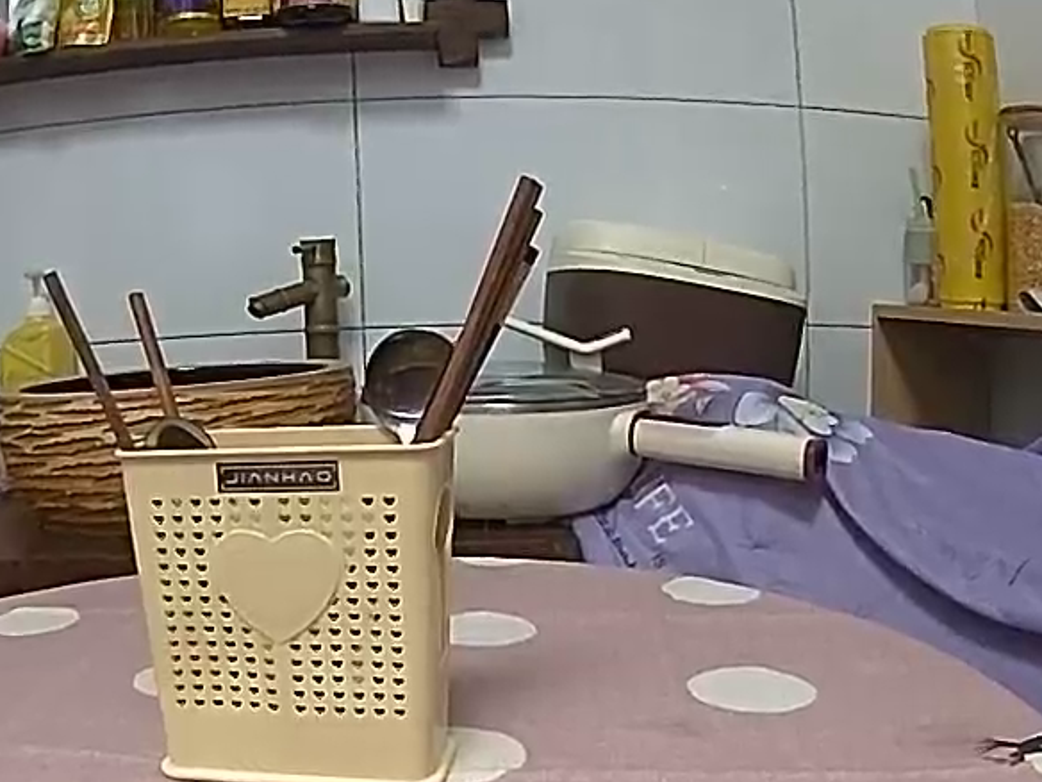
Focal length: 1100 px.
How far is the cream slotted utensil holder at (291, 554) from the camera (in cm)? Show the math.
Actual size ≈ 13.6 cm
Edges: (142, 604), (448, 609)
Apparent size = √((448 - 142)² + (609 - 604)²) = 306 px
Depth = focal length · actual size / apparent size = 1100 · 13.6 / 306 = 48.9 cm
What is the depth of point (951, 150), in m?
1.146
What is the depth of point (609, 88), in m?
1.309
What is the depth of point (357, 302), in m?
1.383
